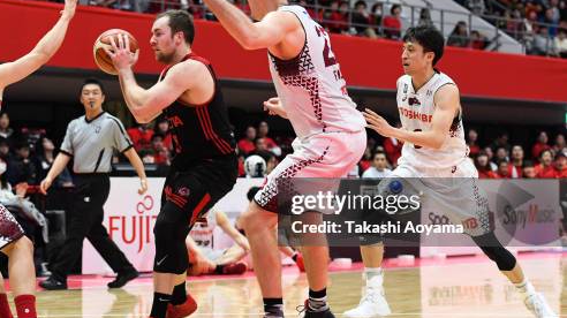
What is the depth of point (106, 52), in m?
6.402
